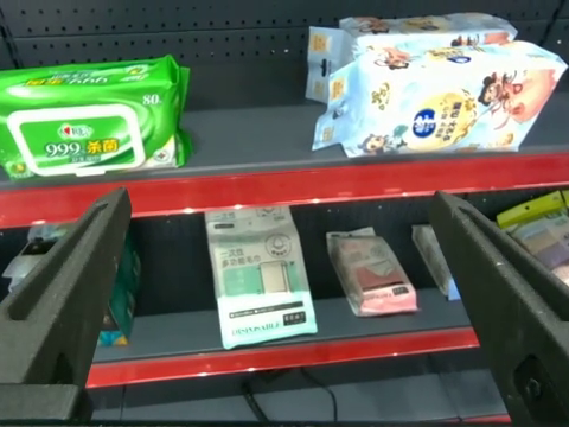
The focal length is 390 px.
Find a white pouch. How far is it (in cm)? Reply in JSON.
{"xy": [260, 275], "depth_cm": 71.0}
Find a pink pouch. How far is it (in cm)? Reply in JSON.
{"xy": [372, 272], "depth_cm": 77.6}
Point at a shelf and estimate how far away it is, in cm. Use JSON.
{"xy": [266, 187], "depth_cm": 43.1}
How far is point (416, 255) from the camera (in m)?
0.859
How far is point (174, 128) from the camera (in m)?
0.392
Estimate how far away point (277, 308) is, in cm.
69.8
